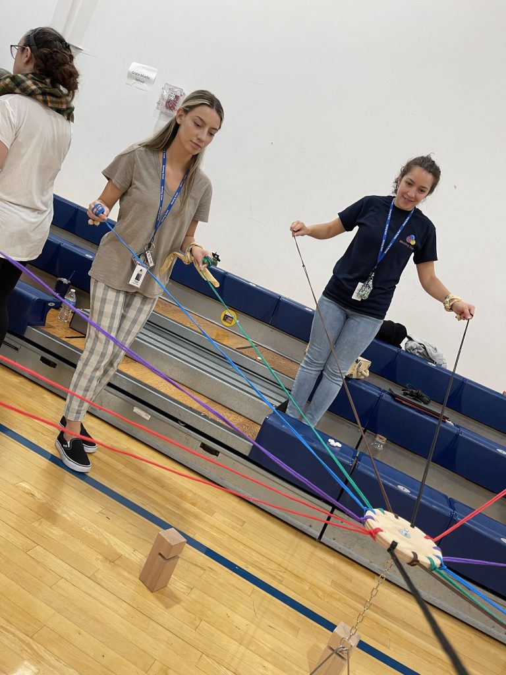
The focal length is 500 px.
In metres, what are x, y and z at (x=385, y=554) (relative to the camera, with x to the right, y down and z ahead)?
(0.61, 1.00, 2.29)

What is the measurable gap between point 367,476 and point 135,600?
118 centimetres

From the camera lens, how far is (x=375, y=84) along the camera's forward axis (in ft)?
14.0

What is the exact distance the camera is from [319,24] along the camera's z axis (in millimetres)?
4371

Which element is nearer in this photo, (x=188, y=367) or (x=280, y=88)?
(x=188, y=367)

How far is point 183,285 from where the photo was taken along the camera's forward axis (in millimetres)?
4227

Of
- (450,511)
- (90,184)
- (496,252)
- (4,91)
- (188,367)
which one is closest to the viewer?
(4,91)

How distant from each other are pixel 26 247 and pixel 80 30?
13.9 feet

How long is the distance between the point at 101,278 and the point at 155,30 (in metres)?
4.02

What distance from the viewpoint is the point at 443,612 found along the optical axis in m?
2.24

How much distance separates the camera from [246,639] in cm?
157

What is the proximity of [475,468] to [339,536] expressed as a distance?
1090mm

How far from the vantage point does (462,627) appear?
2184mm

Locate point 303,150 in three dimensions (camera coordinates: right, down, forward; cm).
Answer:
(45, -168, 449)

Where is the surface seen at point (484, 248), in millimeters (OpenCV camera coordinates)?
(1886, -722, 4066)

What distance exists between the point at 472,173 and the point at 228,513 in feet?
11.1

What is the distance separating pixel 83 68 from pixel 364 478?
16.1 ft

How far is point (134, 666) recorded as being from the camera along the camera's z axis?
132 cm

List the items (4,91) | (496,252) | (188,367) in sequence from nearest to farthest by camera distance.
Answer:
(4,91), (188,367), (496,252)

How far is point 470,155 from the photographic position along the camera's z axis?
4.06 metres

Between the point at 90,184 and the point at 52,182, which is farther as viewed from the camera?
the point at 90,184

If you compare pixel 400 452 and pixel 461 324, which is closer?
pixel 400 452

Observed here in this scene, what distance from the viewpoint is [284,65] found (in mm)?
4500
